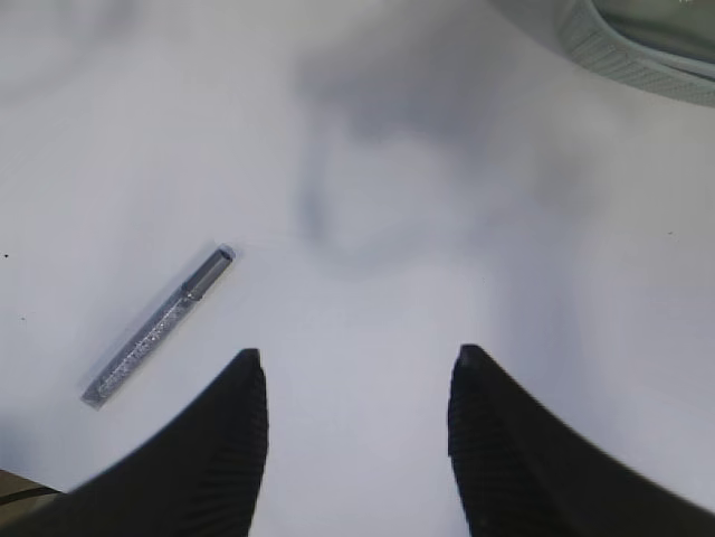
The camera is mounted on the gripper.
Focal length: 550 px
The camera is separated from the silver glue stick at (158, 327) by 34 cm.
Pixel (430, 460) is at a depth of 34 cm.
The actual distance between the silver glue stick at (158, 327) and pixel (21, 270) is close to 10 cm.
